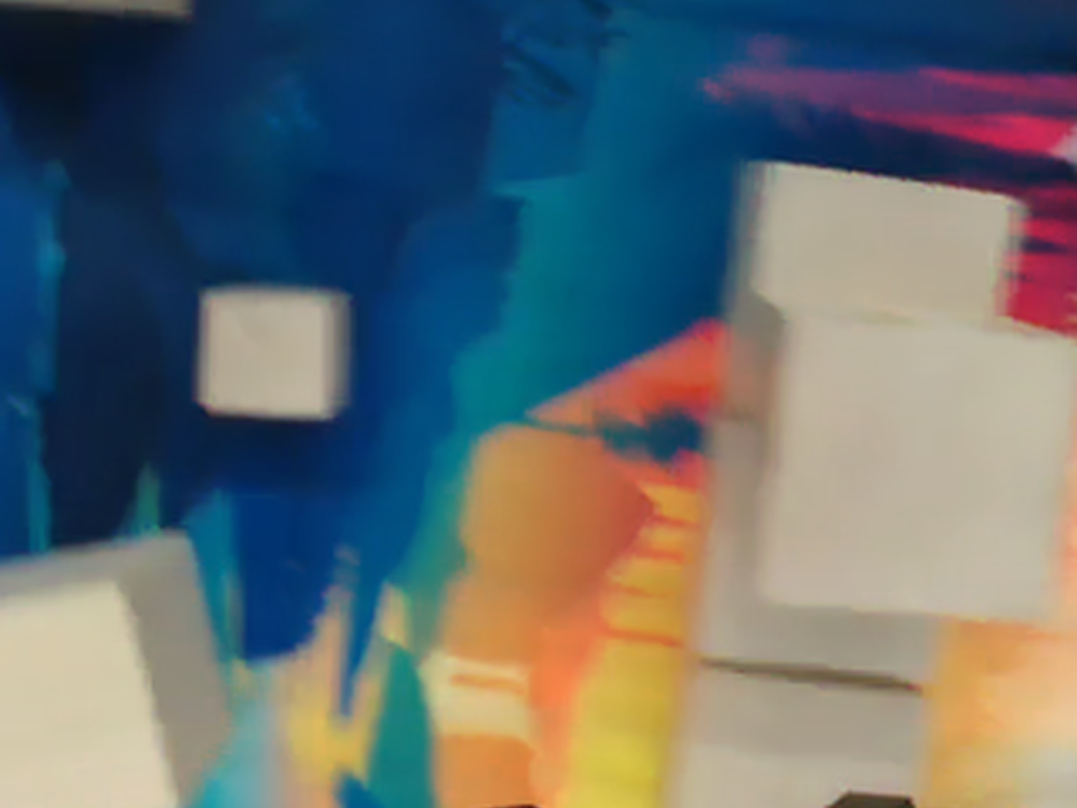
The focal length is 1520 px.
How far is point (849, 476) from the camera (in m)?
0.30
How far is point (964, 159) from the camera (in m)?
0.41
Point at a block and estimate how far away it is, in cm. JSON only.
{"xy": [42, 664], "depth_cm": 35.6}
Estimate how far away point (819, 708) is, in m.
0.37
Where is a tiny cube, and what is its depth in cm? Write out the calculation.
Location: (267, 328)
Edges: (200, 353), (344, 353)
Size in pixels = 344 - 200 = 144 px
Physical size ≈ 3.5 cm
Depth = focal length * physical size / size in pixels = 1520 * 3.5 / 144 = 36.9 cm
